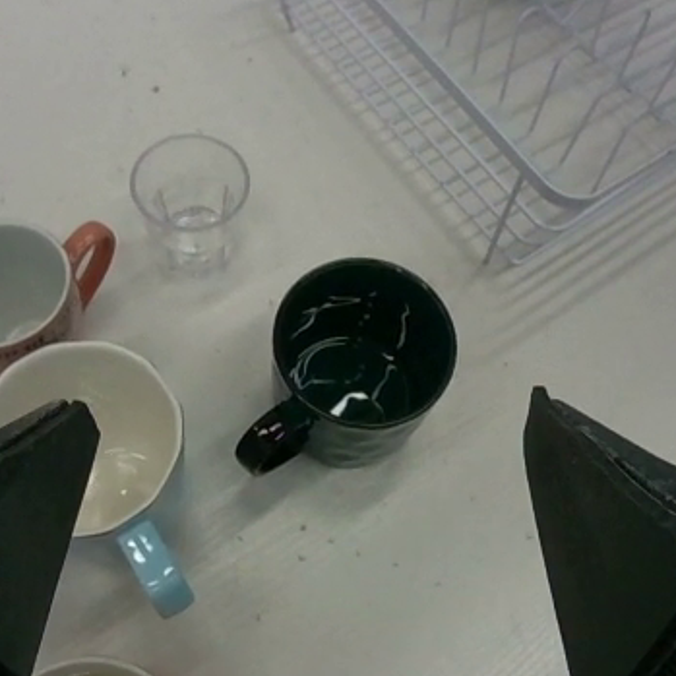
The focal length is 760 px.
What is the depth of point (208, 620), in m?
0.38
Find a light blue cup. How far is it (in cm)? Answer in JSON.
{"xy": [138, 467], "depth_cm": 39.7}
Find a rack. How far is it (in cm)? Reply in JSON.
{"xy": [551, 90], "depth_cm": 55.4}
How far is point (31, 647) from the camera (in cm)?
11.8
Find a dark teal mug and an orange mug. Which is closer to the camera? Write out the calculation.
Dark teal mug: at (365, 343), depth ~ 43.6 cm
Orange mug: at (8, 289), depth ~ 37.4 cm
Depths: 37.4 < 43.6
Closer to the camera: orange mug
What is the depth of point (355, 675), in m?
0.37
